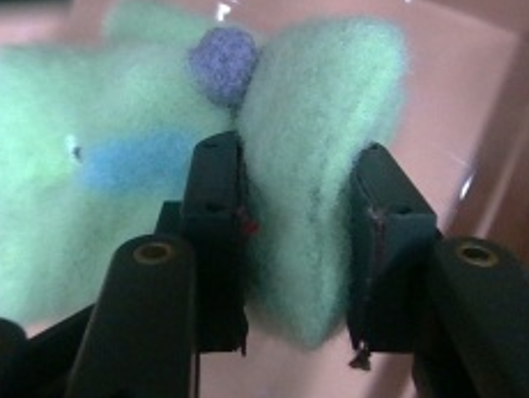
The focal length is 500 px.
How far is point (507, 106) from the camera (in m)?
0.139
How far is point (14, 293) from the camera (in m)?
0.097
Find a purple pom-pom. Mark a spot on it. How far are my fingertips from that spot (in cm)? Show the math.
Where the fingertips would meet: pixel (281, 192), depth ≈ 11.4 cm
Purple pom-pom: pixel (224, 56), depth ≈ 9.5 cm
Ahead = object depth − fingertip depth = 9.5 − 11.4 = -1.9 cm
Right of the fingertips ≈ -1.2 cm
Down from the fingertips ≈ -2.7 cm
Distance = √(ahead² + right² + down²) = √((-1.9)² + (-1.2)² + (-2.7)²) = 3.5 cm
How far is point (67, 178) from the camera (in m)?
0.099
